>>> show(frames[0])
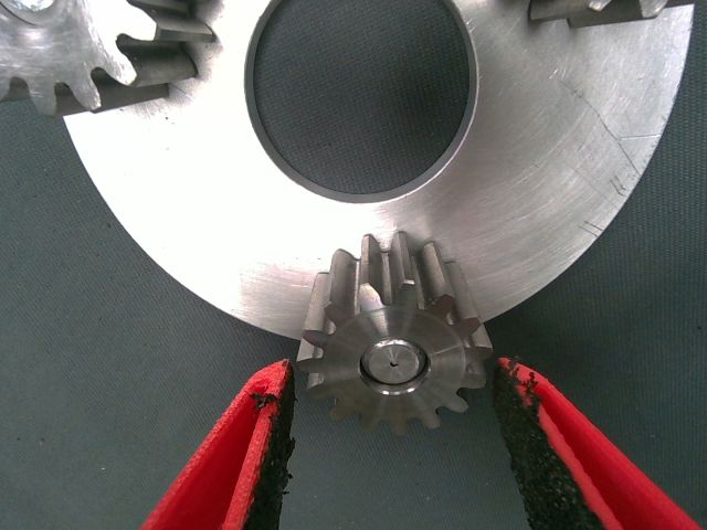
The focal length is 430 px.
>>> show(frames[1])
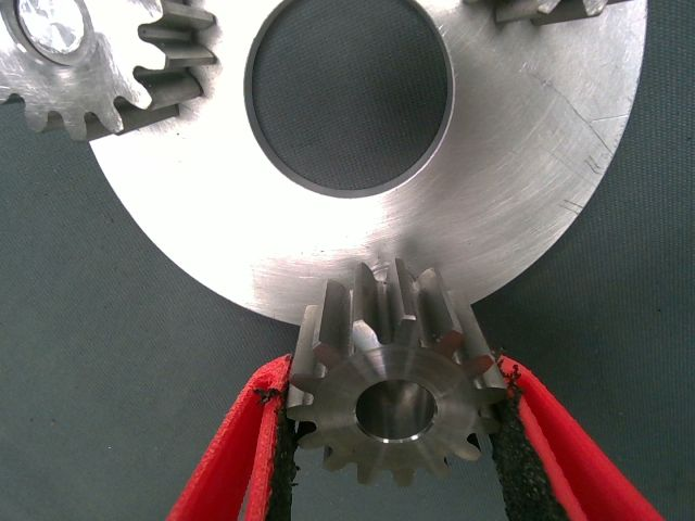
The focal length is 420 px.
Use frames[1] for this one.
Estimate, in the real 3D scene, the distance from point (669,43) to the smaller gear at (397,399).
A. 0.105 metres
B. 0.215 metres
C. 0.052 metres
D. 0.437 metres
A
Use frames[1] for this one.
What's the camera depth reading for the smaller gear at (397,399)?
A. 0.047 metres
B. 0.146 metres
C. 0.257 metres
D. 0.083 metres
D
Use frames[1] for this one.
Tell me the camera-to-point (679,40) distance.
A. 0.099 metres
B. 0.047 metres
A
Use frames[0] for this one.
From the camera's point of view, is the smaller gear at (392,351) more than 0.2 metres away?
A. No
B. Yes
A
